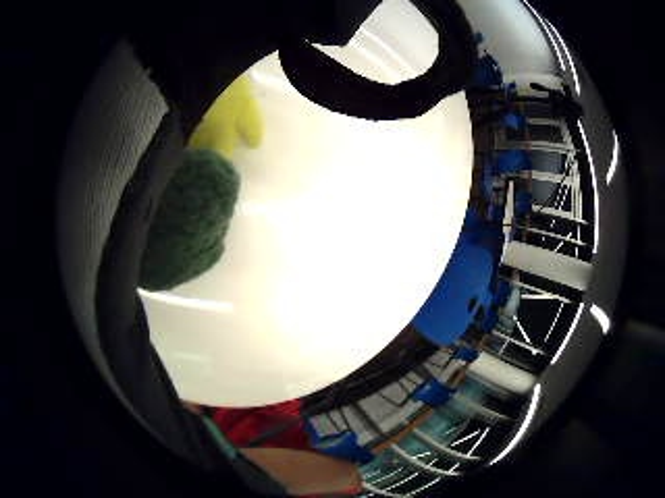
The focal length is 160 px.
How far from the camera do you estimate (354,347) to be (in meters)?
0.23

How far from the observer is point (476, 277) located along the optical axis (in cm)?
48.9

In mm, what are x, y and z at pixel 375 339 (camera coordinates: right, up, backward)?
(70, -187, -257)

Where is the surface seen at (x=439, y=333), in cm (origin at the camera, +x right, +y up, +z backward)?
(40.8, -37.7, -49.5)

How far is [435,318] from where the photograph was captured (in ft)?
1.68

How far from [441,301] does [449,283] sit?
0.08 m

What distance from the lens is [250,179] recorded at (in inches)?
3.85

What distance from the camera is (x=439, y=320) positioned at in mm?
503

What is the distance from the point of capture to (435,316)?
1.688 feet

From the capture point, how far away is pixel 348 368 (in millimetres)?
245

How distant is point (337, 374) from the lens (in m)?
0.23

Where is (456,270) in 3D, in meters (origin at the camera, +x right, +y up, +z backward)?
(0.474, -0.127, -0.526)

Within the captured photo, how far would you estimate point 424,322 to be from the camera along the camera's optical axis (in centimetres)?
53.2
